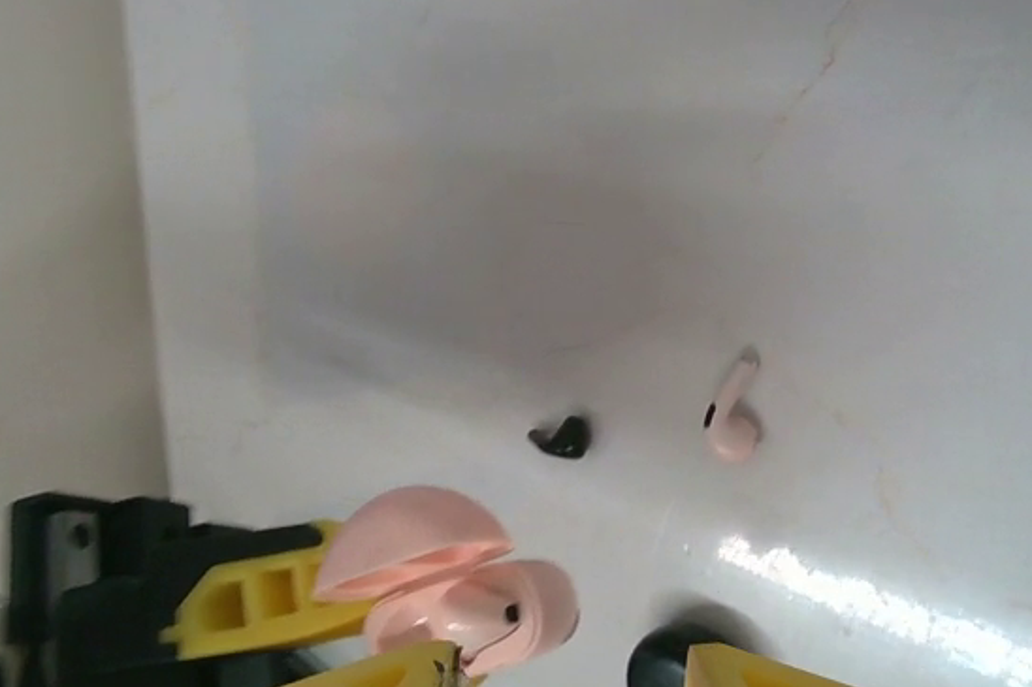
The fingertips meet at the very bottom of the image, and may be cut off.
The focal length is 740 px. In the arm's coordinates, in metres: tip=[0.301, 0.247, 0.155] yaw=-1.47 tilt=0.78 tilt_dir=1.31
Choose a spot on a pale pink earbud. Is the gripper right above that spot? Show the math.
Pale pink earbud: at (731, 435)
Spot straight below the gripper: (937, 457)
Gap right in the picture ≈ -0.059 m
Gap up in the picture ≈ -0.004 m
Picture right, in the arm's axes = (cos(yaw), sin(yaw)) = (cos(-1.47), sin(-1.47)) = (0.101, -0.995)
Picture up, in the arm's axes = (-sin(yaw), cos(yaw)) = (0.995, 0.101)
Move = gap right * picture right + gap up * picture up = -0.059 * (0.101, -0.995) + (-0.004) * (0.995, 0.101) = (-0.010, 0.058) m
New position = tip + move = (0.301, 0.247) + (-0.010, 0.058) = (0.291, 0.305) m
Length of the move = sqrt((-0.010)^2 + 0.058^2) = 0.059 m
Lined up (within 0.02 m)? 0.059 >= 0.02, so no
